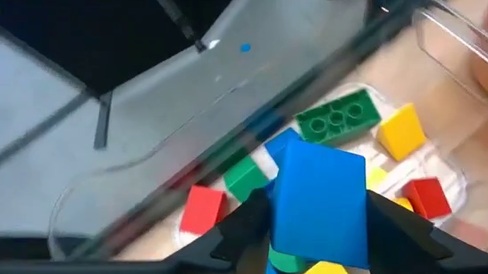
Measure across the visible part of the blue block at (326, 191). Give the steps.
Physical span ≈ 3.7 cm
Endpoints: (315, 259), (333, 149)
Span in the image = sqrt((333 - 315)^2 + (259 - 149)^2) = 111 px
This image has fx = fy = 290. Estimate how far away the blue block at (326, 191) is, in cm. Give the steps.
Depth = focal length * physical span / span in the image = 290 * 3.7 / 111 = 9.7 cm
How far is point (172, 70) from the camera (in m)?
1.344
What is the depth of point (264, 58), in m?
1.278
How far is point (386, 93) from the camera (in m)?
0.258
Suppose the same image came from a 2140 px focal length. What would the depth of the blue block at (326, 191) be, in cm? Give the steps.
Depth = focal length * physical span / span in the image = 2140 * 3.7 / 111 = 71.3 cm
